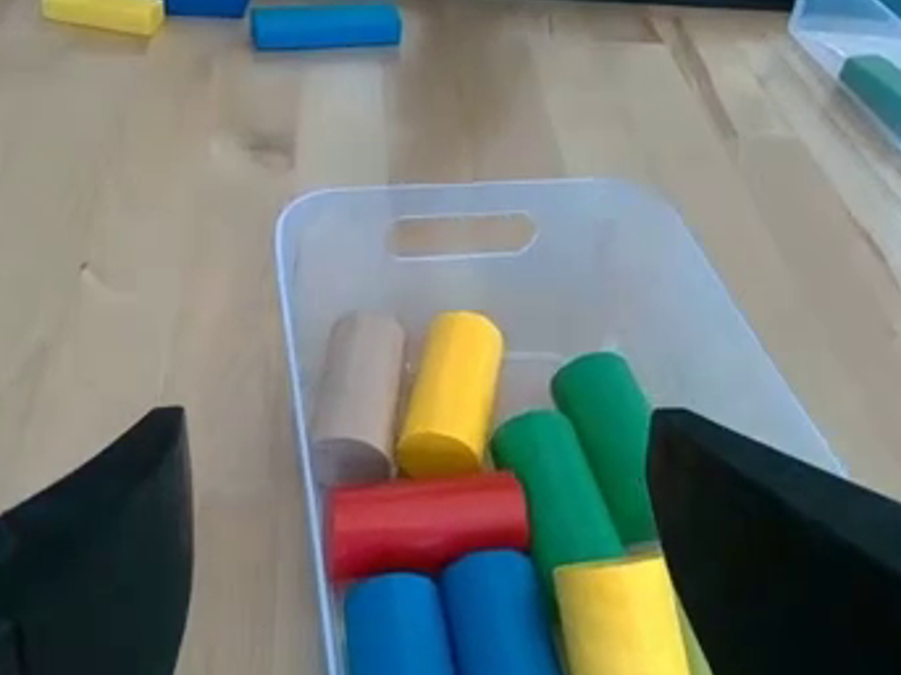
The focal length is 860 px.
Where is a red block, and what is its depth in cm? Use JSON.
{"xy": [408, 526], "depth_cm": 25.8}
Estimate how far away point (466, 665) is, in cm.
23.1
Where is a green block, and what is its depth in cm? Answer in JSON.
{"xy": [881, 85], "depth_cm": 49.2}
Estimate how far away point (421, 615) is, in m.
0.236
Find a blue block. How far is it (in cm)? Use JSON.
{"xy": [355, 22], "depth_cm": 52.1}
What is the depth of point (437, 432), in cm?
27.9
